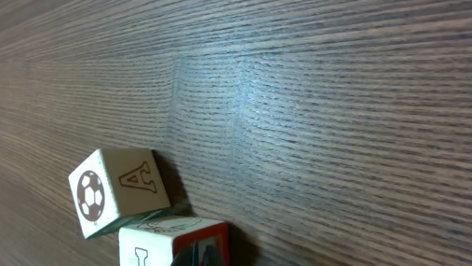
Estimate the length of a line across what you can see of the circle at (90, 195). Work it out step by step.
Physical span ≈ 2.2 cm
Opposite edges: (87, 170), (93, 221)
Apparent span = √((93 − 87)² + (221 − 170)²) = 51 px
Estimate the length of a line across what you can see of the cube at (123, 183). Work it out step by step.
Physical span ≈ 4.0 cm
Opposite edges: (74, 202), (158, 171)
Apparent span = √((158 − 74)² + (202 − 171)²) = 90 px
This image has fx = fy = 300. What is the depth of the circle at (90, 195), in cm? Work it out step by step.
Depth = focal length × physical span / apparent span = 300 × 2.2 / 51 = 12.9 cm
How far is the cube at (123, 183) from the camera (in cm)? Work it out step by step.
Depth = focal length × physical span / apparent span = 300 × 4.0 / 90 = 13.3 cm
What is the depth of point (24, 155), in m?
0.244
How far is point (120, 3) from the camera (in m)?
0.167
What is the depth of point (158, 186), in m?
0.139
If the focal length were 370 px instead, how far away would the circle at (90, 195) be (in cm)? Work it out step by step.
Depth = focal length × physical span / apparent span = 370 × 2.2 / 51 = 16.0 cm
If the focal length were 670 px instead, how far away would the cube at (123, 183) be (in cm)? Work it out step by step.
Depth = focal length × physical span / apparent span = 670 × 4.0 / 90 = 29.8 cm
